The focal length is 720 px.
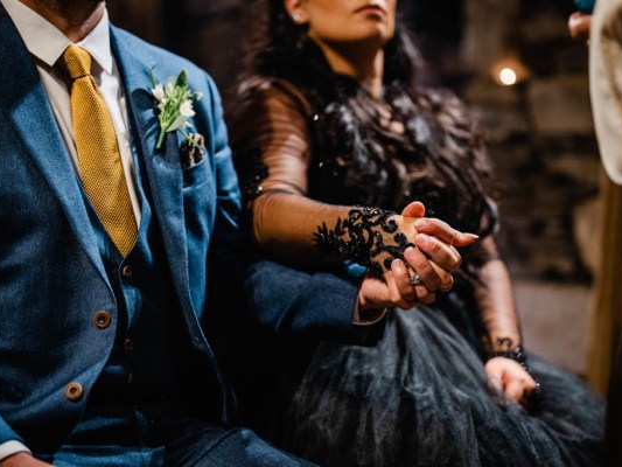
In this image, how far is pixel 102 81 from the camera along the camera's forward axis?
141 centimetres

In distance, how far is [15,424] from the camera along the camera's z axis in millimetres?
1223

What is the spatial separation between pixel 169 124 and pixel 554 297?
3297 millimetres

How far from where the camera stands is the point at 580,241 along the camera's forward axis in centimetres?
428

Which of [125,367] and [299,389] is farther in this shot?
[299,389]

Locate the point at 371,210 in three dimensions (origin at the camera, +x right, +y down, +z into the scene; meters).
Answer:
(0.12, -0.05, 1.44)

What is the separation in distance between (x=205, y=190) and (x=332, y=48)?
63cm

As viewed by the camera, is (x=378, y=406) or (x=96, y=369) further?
(x=378, y=406)

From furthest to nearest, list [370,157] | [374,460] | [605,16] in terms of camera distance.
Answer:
[370,157]
[374,460]
[605,16]

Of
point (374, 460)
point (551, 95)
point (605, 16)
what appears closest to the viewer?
point (605, 16)

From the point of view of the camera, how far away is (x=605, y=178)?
2.47 metres

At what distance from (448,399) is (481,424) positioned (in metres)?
0.08

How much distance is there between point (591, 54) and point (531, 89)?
3.32m

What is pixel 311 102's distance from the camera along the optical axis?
1.80 metres

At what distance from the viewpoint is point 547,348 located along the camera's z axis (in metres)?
3.63

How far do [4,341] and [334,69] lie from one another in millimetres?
1093

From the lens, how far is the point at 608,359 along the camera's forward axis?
229 cm

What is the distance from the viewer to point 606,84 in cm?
120

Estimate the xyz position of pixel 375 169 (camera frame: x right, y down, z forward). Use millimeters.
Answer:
(158, -157, 1761)

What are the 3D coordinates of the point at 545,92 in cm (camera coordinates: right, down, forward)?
(142, -85, 431)

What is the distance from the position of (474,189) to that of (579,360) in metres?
2.03

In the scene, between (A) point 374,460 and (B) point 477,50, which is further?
(B) point 477,50

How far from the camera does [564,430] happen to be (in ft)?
5.28
